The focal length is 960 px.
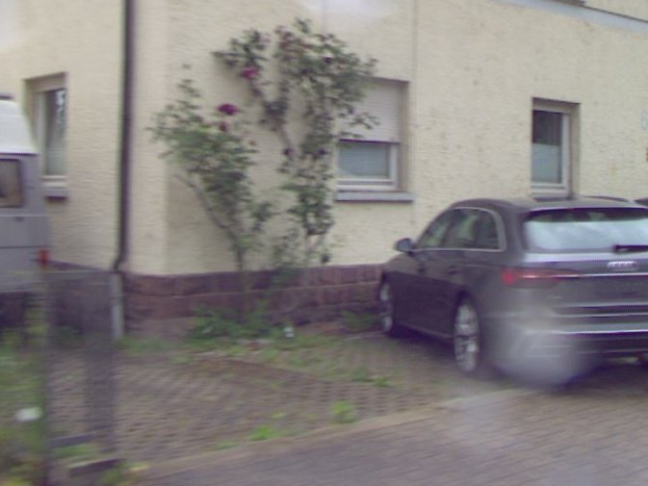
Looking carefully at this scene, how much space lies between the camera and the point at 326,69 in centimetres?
1051

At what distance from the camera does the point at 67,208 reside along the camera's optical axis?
1107 cm

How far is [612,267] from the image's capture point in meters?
6.92

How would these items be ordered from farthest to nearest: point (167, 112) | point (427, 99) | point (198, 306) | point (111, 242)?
point (427, 99) > point (111, 242) > point (198, 306) > point (167, 112)

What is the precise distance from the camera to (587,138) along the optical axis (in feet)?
46.9

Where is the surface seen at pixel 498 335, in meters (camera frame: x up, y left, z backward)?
(-0.66, -1.29, -7.18)

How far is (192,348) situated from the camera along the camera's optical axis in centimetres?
924

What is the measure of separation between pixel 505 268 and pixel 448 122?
5338 millimetres

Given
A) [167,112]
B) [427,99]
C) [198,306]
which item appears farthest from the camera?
[427,99]

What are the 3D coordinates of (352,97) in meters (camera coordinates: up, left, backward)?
(1.47, -0.31, -9.97)

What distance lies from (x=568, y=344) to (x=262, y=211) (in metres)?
3.70

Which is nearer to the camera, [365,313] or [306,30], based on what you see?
[306,30]

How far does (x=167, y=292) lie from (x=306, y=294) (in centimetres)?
182

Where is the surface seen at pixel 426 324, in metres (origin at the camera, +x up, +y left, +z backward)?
(-0.73, -0.96, -9.05)

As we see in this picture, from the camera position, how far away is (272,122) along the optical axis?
1031cm

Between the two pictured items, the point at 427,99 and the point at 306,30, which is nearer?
the point at 306,30

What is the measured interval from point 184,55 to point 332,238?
2750 millimetres

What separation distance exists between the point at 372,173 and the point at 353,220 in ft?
2.82

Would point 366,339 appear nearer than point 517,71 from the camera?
Yes

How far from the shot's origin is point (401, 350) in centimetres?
935

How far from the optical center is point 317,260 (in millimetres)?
10811

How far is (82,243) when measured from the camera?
35.5 ft

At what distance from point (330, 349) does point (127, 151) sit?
115 inches
